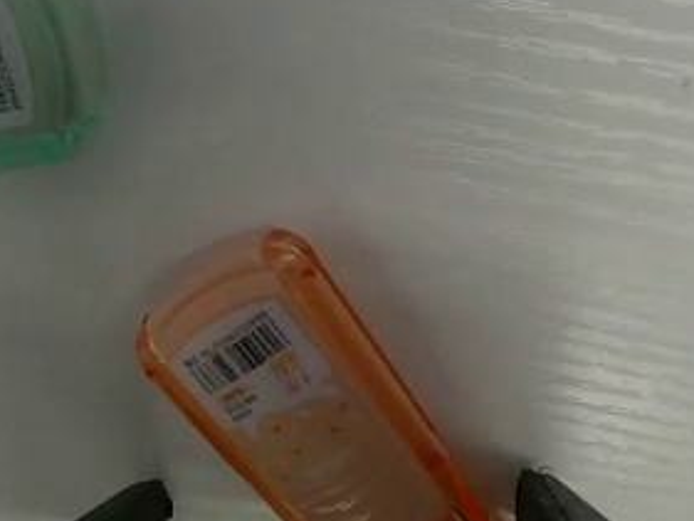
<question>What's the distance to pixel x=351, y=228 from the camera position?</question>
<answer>about 13.6 centimetres</answer>
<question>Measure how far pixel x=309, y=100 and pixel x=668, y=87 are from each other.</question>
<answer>about 4.7 centimetres</answer>
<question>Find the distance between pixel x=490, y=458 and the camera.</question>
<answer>about 15.0 centimetres</answer>
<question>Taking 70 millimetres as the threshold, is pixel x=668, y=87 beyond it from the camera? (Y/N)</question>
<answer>Y</answer>
